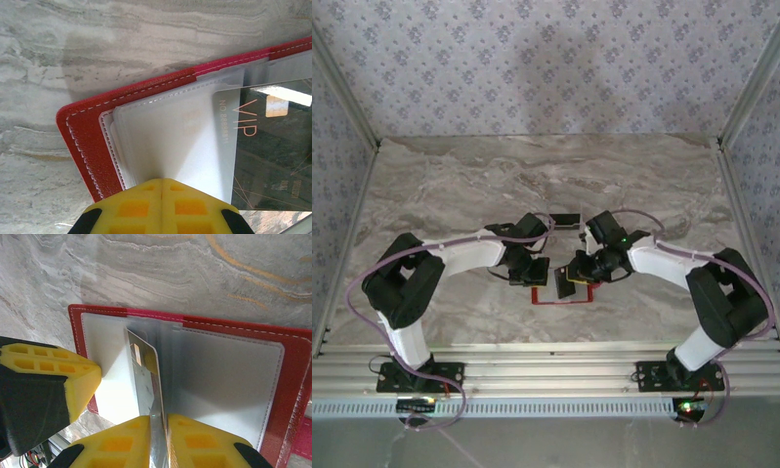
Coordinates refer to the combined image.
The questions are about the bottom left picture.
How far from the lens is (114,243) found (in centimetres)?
11.5

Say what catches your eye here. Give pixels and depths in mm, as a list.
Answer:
- VIP credit card (145, 380): 114 mm

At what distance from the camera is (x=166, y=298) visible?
0.11 m

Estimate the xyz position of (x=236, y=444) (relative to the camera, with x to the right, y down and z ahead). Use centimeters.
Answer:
(2.6, 3.1, 6.2)

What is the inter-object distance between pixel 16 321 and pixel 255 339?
273 millimetres

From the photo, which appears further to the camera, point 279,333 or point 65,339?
point 65,339

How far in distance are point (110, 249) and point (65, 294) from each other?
6.7cm

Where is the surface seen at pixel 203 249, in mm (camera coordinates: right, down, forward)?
(22, -47, 87)

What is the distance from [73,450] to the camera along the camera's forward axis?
6.1cm

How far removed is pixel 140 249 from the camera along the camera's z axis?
0.11 m

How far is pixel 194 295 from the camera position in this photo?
0.318 ft

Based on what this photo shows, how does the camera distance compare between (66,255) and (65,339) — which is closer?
(66,255)

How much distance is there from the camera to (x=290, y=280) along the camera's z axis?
0.240 feet

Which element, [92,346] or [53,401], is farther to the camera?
[92,346]

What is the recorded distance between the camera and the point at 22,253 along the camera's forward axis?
0.18 metres

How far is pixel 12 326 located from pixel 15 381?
0.20 meters

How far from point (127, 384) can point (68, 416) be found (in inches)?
1.70

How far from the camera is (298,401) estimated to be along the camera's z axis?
0.276 feet
